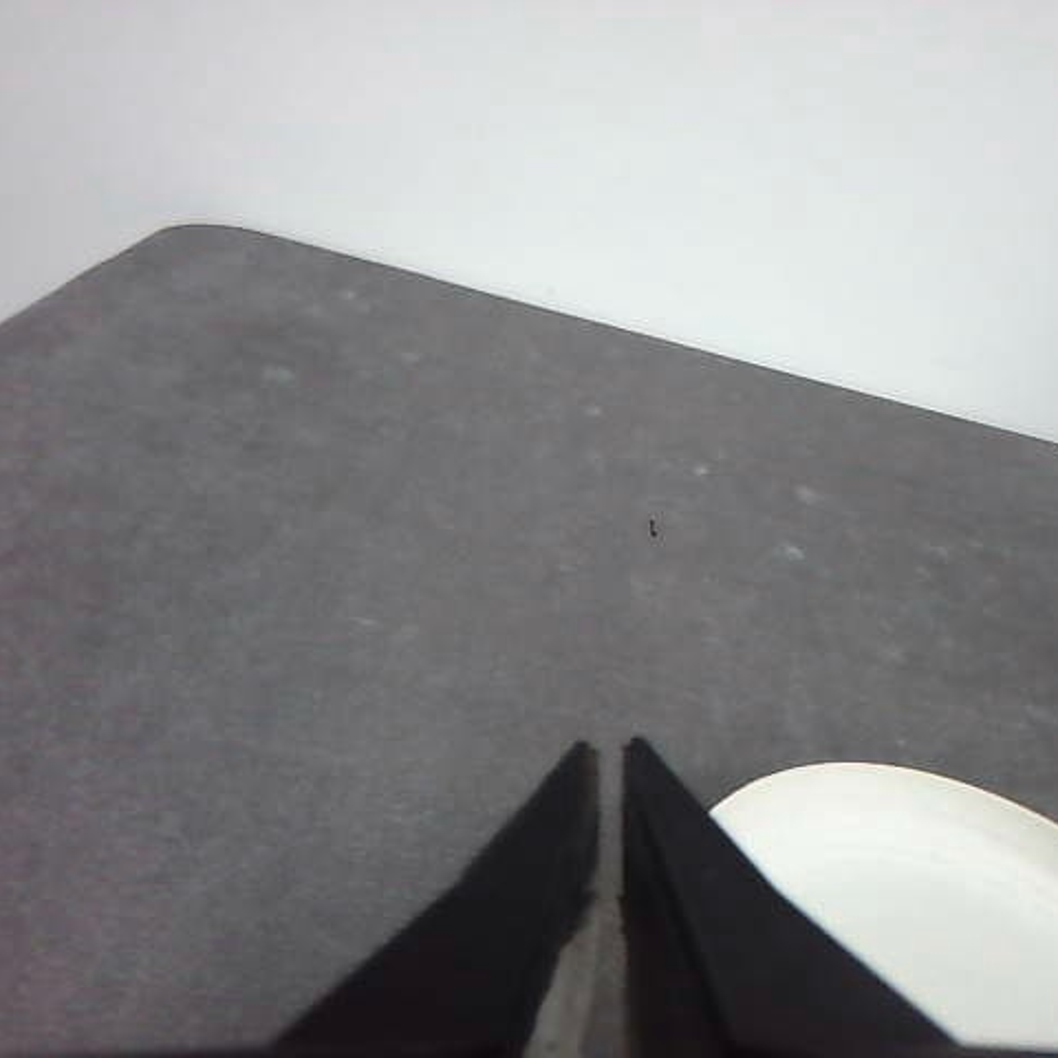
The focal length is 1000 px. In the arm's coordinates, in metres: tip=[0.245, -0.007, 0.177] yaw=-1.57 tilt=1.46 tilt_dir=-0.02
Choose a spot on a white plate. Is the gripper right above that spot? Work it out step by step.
White plate: at (995, 929)
Going straight down, the gripper lands: below the image
Gap right in the image ~ 0.168 m
Gap up in the image ~ 0.143 m
Image right, in the arm's axes = (cos(yaw), sin(yaw)) = (cos(-1.57), sin(-1.57)) = (0.001, -1.000)
Image up, in the arm's axes = (-sin(yaw), cos(yaw)) = (1.000, 0.001)
Move = gap right * image right + gap up * image up = 0.168 * (0.001, -1.000) + 0.143 * (1.000, 0.001) = (0.143, -0.168) m
Target = tip + move = (0.245, -0.007) + (0.143, -0.168) = (0.388, -0.175) m
Length of the move = sqrt(0.143**2 + (-0.168)**2) = 0.221 m
Lined up (within 0.02 m)? 0.221 >= 0.02, so no
